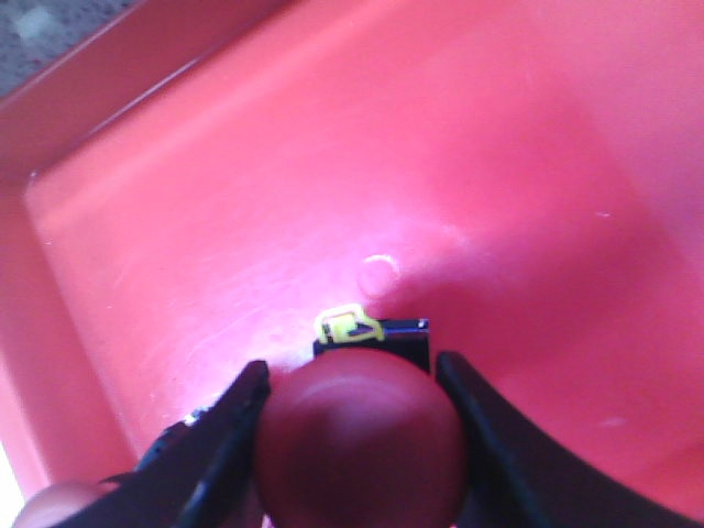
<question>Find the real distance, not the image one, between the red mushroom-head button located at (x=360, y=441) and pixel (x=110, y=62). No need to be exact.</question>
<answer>16cm</answer>
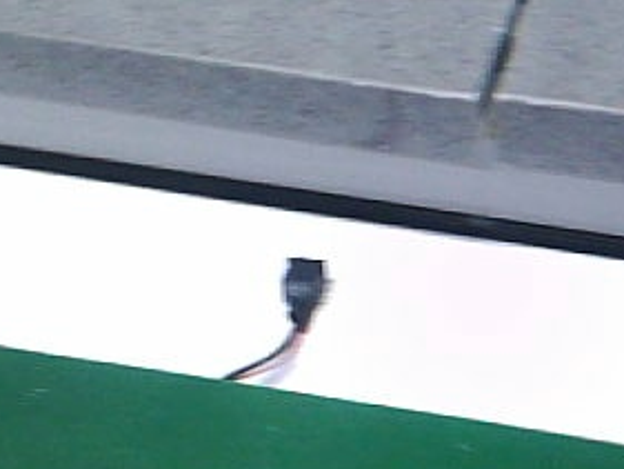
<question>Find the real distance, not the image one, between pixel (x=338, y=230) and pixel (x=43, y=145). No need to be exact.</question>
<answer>18cm</answer>
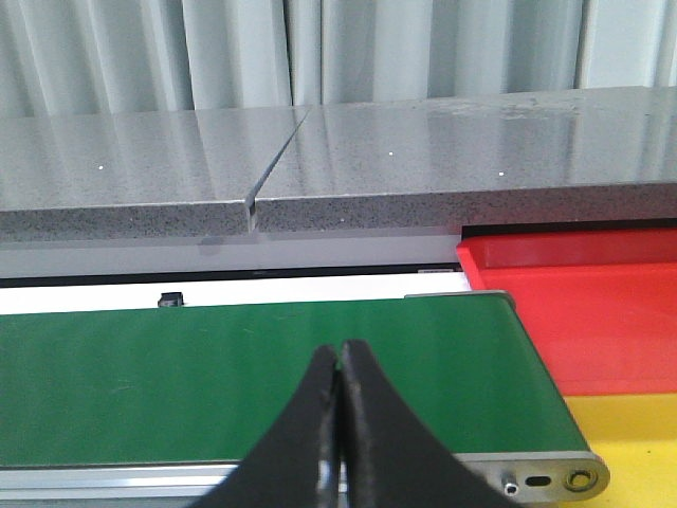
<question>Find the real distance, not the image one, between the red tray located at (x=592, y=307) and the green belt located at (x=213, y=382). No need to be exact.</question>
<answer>35cm</answer>
